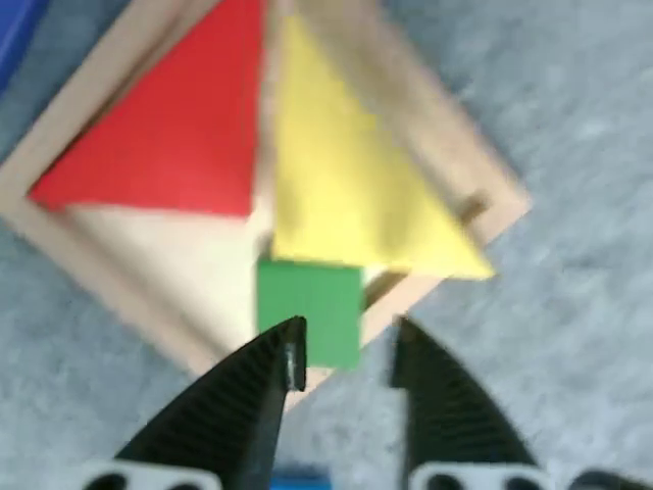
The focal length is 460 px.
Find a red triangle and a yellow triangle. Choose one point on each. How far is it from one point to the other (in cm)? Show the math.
Red triangle: at (176, 147), depth ≈ 13.6 cm
Yellow triangle: at (357, 206), depth ≈ 14.4 cm
Gap across the image ≈ 5.7 cm
Depth gap = 14.4 - 13.6 = 0.8 cm
Straight-line distance = √(gap across the image² + depth gap²) = √(5.7² + 0.8²) = 5.8 cm
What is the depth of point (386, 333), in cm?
16.8
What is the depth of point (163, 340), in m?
0.16
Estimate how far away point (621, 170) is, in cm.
14.7
